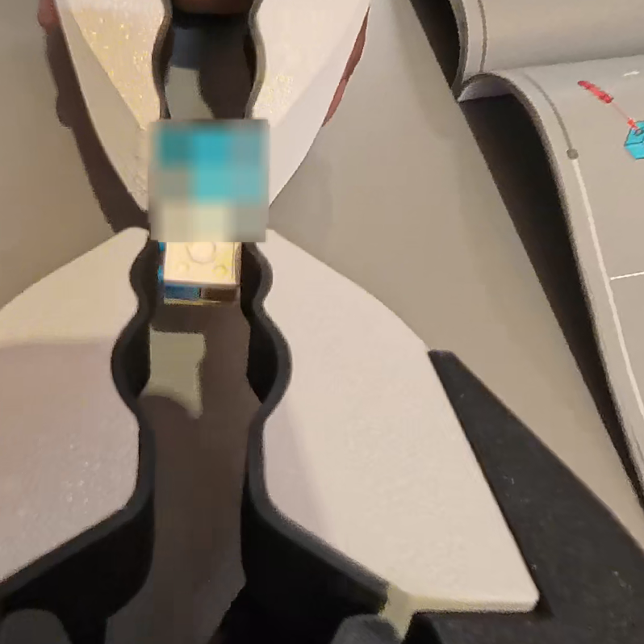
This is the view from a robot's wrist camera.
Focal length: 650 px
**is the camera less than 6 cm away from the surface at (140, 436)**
no

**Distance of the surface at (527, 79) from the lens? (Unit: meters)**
0.213 m

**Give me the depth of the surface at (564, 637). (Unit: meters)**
0.069 m

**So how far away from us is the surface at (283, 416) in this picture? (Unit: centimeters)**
8.5 cm

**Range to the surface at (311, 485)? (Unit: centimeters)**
7.7 cm

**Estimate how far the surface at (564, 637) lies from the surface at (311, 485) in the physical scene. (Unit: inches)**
1.1 in

